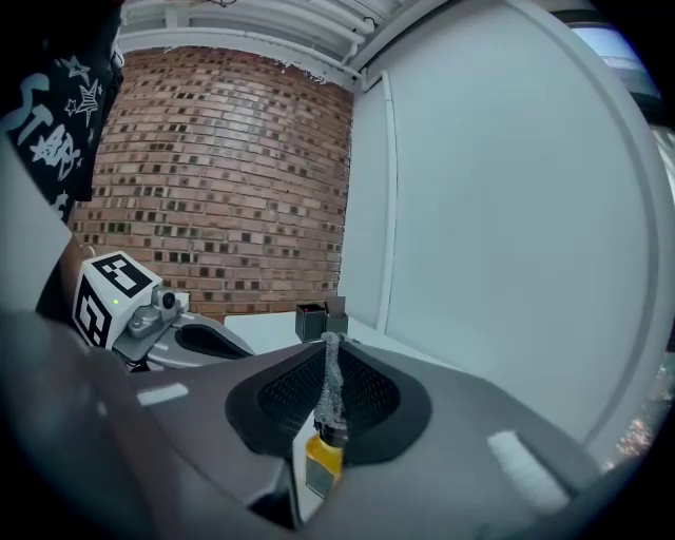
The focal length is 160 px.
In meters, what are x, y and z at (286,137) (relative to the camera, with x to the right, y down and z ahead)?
(-0.280, -0.710, 0.722)

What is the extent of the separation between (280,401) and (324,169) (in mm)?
1024

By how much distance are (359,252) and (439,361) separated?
0.606 metres

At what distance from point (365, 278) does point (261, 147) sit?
87.2 centimetres

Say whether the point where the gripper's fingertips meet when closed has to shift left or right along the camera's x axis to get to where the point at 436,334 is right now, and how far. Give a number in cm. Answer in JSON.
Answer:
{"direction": "right", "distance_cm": 34.0}

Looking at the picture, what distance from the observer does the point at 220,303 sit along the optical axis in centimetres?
66.0

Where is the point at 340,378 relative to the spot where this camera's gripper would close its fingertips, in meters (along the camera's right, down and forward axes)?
(0.009, 0.025, -0.009)

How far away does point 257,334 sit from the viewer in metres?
0.512

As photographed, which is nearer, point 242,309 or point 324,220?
point 242,309

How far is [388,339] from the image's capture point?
0.581m

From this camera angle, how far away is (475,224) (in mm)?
377

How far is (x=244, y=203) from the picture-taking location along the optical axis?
2.204 ft

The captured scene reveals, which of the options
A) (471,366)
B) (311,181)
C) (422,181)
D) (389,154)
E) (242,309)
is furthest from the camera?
(311,181)

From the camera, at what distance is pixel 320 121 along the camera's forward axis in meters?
0.802

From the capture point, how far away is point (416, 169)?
1.812ft

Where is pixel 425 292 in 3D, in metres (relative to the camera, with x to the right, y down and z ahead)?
(0.311, 0.095, 0.515)

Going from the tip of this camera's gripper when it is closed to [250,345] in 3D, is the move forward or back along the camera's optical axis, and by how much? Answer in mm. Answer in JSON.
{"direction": "forward", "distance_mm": 334}

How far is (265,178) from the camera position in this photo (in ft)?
2.314

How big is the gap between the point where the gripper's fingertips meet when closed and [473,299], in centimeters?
48.6

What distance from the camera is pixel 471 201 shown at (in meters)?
0.380

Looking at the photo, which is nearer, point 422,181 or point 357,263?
point 422,181

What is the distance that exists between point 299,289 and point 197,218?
61.6 cm

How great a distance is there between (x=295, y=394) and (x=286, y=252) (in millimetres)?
789

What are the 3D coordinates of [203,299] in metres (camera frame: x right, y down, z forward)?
(-0.632, 0.158, 0.615)

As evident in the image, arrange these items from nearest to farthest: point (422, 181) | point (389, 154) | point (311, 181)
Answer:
1. point (422, 181)
2. point (389, 154)
3. point (311, 181)

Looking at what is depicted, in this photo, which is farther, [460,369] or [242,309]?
[242,309]

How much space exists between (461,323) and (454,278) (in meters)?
0.138
